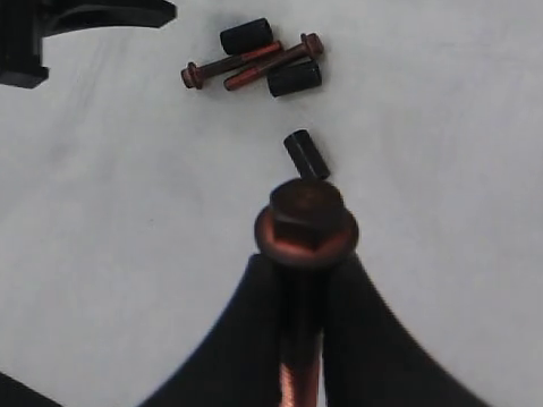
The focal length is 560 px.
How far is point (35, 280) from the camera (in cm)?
39.8
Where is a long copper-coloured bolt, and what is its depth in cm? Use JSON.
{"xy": [311, 48], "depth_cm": 36.3}
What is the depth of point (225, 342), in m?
0.083
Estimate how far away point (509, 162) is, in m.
0.330
